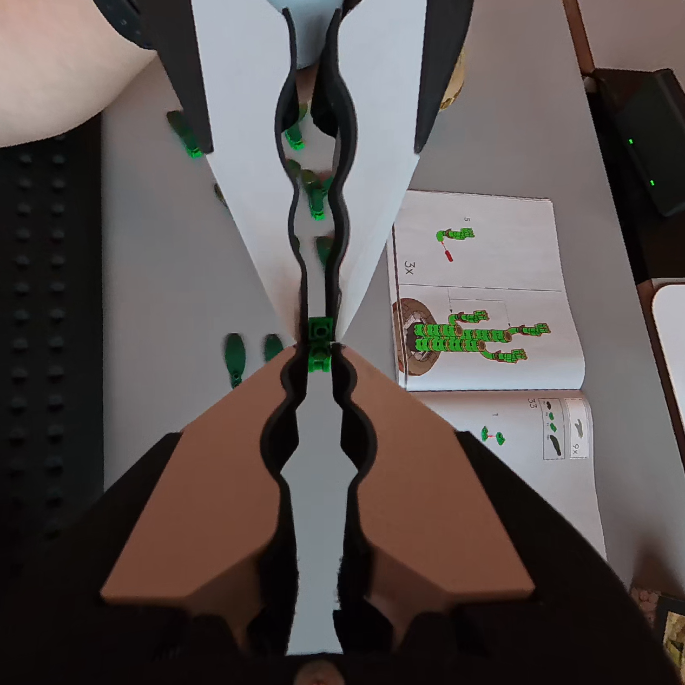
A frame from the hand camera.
**Nearer to camera: the surface at 368,21, or the surface at 428,520?**
The surface at 428,520 is closest.

**depth of the surface at 20,112
Measure in millimeters.**
It's about 277 millimetres away.

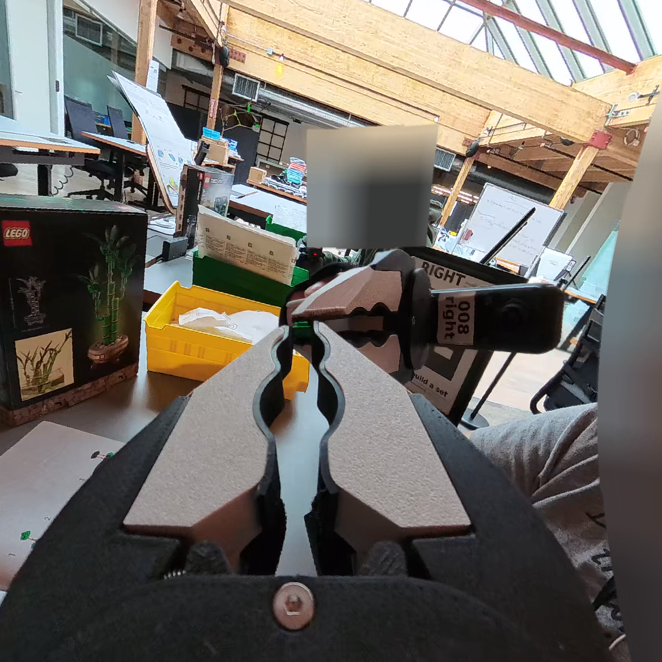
**Nearer to camera: the surface at 9,344, or the surface at 168,169?**
The surface at 9,344 is closest.

**depth of the surface at 81,195
Measure in millimeters.**
It's about 4037 millimetres away.

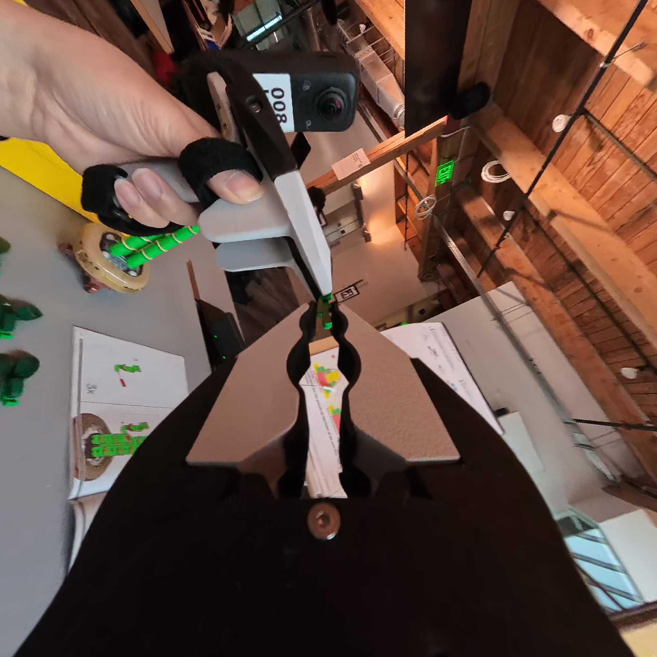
**Nearer to camera: the surface at 445,321, or the surface at 180,350?**
The surface at 180,350 is closest.

**depth of the surface at 315,309
Measure in millimeters.**
It's about 140 millimetres away.

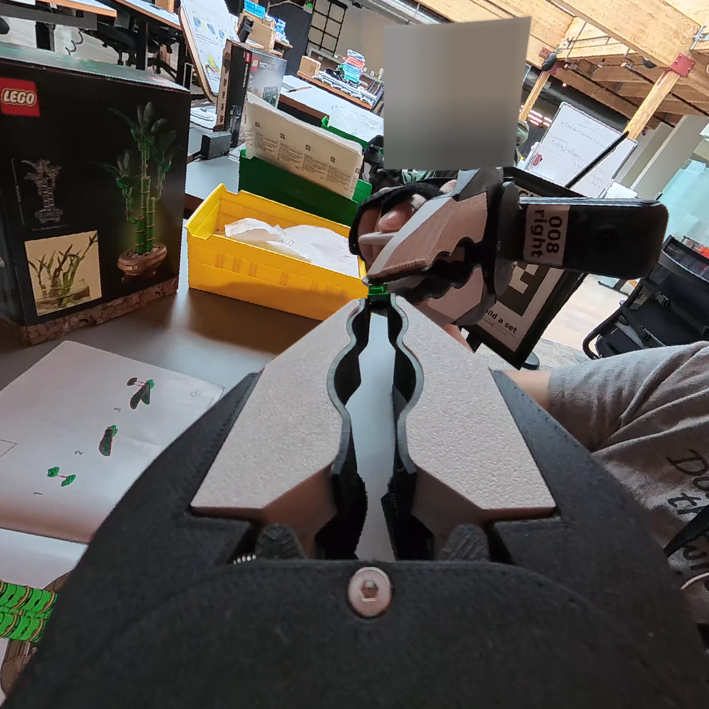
**Nearer to camera: the surface at 171,203, or the surface at 512,494?**
The surface at 512,494 is closest.

**depth of the surface at 616,424
Measure in millimeters.**
It's about 365 millimetres away.

